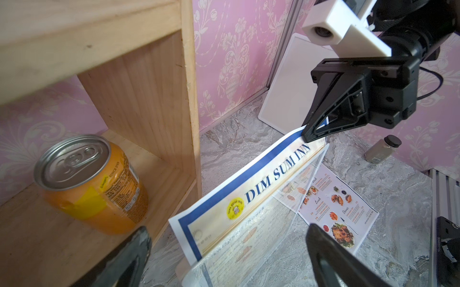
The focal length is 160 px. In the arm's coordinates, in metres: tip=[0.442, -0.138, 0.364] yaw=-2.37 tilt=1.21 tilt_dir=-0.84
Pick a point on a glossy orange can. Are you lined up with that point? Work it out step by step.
Glossy orange can: pixel (94, 178)
Spot straight below the gripper: (222, 253)
Gap right in the picture ≈ -0.108 m
Gap up in the picture ≈ 0.041 m
Picture right, in the arm's axes = (cos(yaw), sin(yaw)) = (cos(-2.37), sin(-2.37)) = (-0.717, -0.697)
Picture up, in the arm's axes = (-sin(yaw), cos(yaw)) = (0.697, -0.717)
Move = gap right · picture right + gap up · picture up = -0.108 · (-0.717, -0.697) + 0.041 · (0.697, -0.717) = (0.106, 0.046) m
New position = tip + move = (0.442, -0.138) + (0.106, 0.046) = (0.548, -0.092) m
Distance to move = √(0.106² + 0.046²) = 0.116 m
Lined up (within 0.02 m)? 0.116 ≥ 0.02, so no
